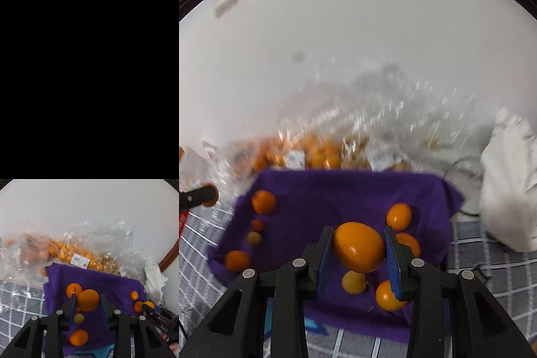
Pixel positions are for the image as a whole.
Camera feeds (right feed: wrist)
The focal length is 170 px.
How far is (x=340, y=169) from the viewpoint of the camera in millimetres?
266

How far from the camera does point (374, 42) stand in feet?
0.81

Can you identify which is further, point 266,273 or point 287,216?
point 287,216

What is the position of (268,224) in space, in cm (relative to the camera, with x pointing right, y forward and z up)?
(-15.3, 25.1, -7.6)

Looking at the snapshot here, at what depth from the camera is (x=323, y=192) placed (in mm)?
277

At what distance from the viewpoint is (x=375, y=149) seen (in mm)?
281

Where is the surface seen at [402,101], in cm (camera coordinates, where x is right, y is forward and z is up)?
(7.9, 27.7, 14.0)

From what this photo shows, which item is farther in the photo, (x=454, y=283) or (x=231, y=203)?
(x=231, y=203)

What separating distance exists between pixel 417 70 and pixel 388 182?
23.2 centimetres

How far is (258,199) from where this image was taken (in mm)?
249

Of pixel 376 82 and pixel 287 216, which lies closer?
pixel 287 216

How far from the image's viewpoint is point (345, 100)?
12.30 inches

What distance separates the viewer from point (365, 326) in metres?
0.11

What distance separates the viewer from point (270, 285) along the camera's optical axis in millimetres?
60

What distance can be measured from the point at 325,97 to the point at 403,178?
22.5 cm

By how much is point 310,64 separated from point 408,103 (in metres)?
0.22

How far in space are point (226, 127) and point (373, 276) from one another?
613 mm
